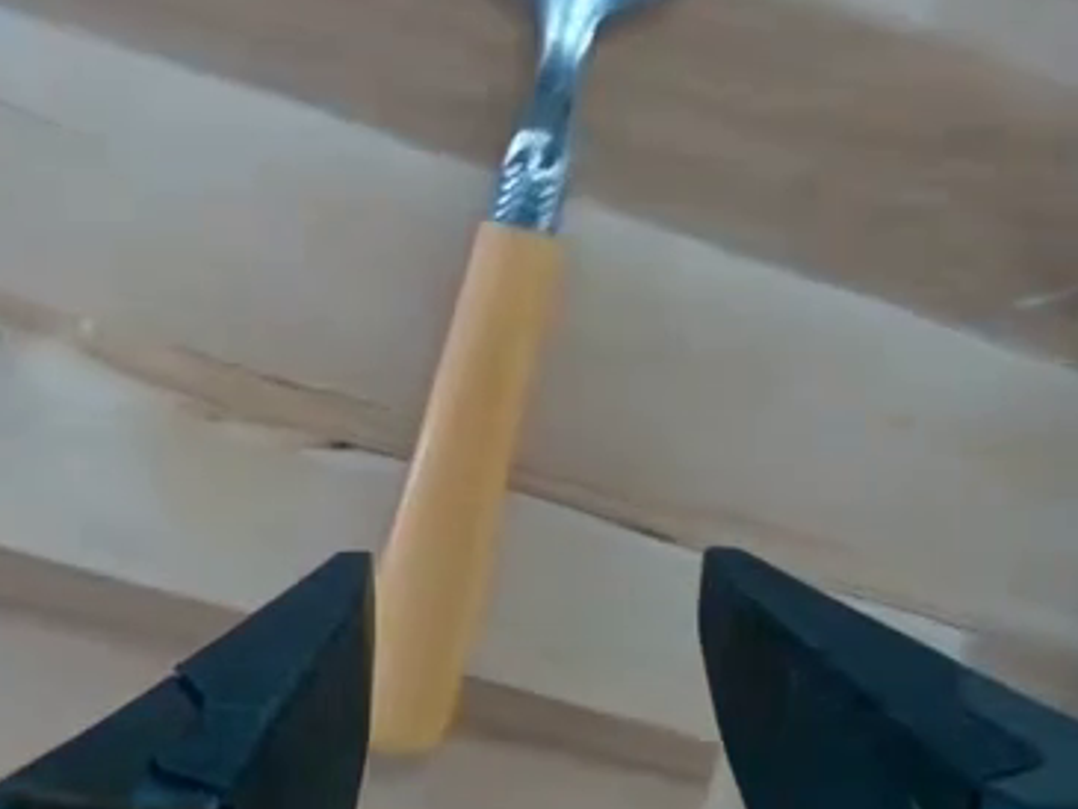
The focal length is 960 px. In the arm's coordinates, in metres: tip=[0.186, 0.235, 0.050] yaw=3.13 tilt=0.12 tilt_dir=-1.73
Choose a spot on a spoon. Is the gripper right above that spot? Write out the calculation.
Spoon: at (465, 453)
Going straight down, the gripper lands at: (512, 441)
Offset right in the image ≈ -0.008 m
Offset up in the image ≈ -0.002 m
Image right, in the arm's axes = (cos(yaw), sin(yaw)) = (cos(3.13), sin(3.13)) = (-1.000, 0.012)
Image up, in the arm's axes = (-sin(yaw), cos(yaw)) = (-0.012, -1.000)
Move = offset right × image right + offset up × image up = -0.008 × (-1.000, 0.012) + (-0.002) × (-0.012, -1.000) = (0.008, 0.002) m
New position = tip + move = (0.186, 0.235) + (0.008, 0.002) = (0.194, 0.237) m
Length of the move = √(0.008² + 0.002²) = 0.008 m
Lined up (within 0.02 m)? 0.008 < 0.02, so yes
